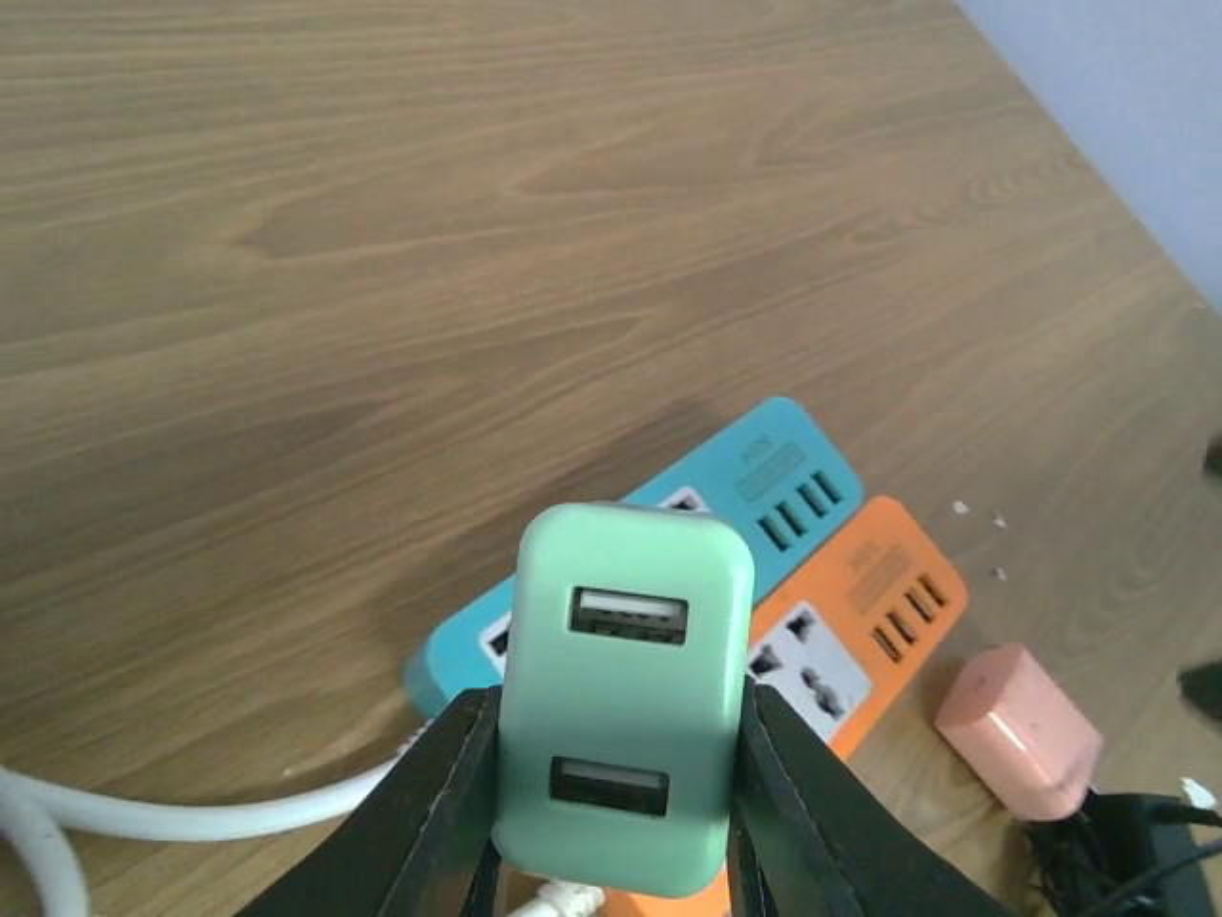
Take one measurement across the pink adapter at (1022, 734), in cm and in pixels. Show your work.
Real size ≈ 4.2 cm
Edge pixels: (978, 774), (1066, 695)
Apparent size = √((1066 - 978)² + (774 - 695)²) = 118 px
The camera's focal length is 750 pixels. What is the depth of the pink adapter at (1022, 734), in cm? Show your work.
Distance = focal length · real size / apparent size = 750 · 4.2 / 118 = 26.7 cm
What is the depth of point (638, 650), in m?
0.077
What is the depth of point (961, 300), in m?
0.392
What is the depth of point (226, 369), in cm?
22.1
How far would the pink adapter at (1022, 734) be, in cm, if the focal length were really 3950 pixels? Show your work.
Distance = focal length · real size / apparent size = 3950 · 4.2 / 118 = 140.6 cm
